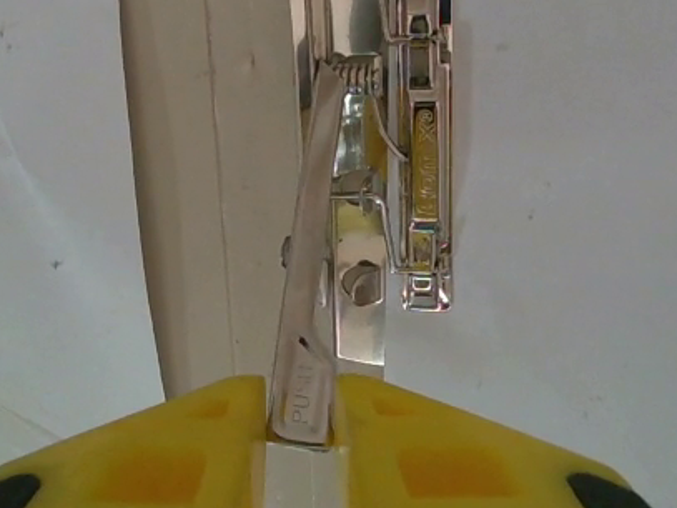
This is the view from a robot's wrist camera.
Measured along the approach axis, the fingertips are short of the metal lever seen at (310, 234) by 2.3 cm.
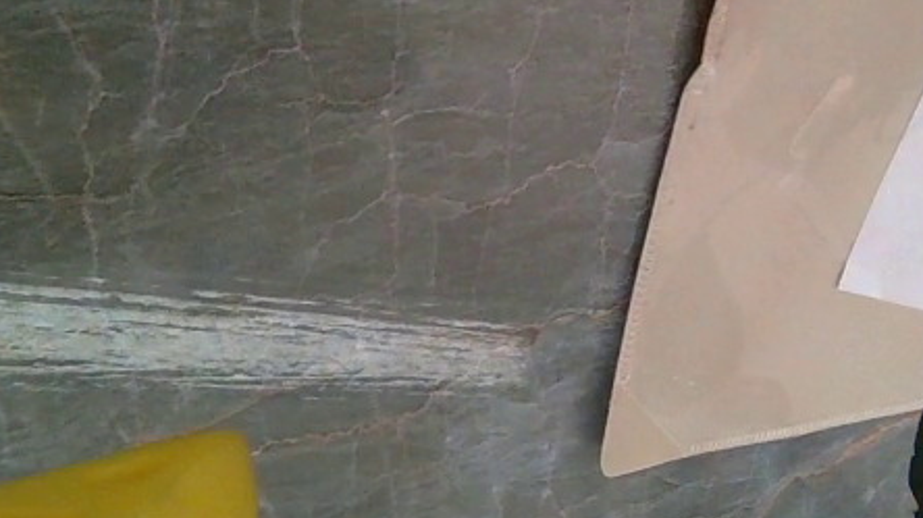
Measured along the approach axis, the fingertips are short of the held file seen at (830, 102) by 10.6 cm.
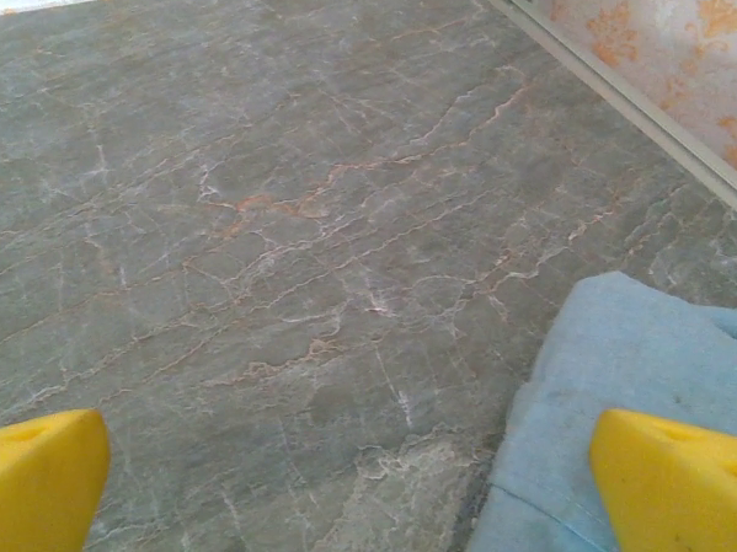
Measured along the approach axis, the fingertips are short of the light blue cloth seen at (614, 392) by 1.8 cm.
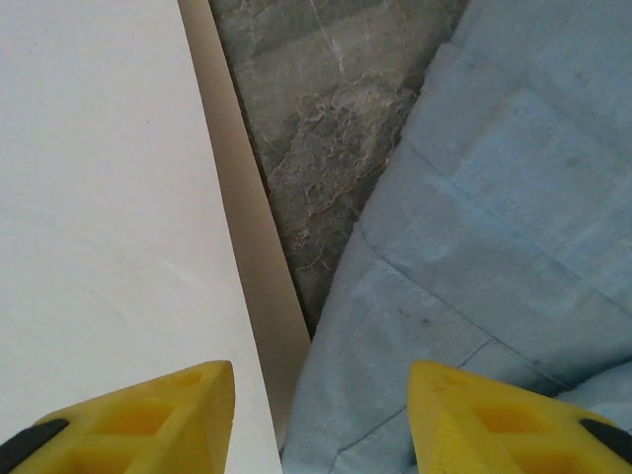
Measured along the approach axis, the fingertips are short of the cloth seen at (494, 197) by 3.0 cm.
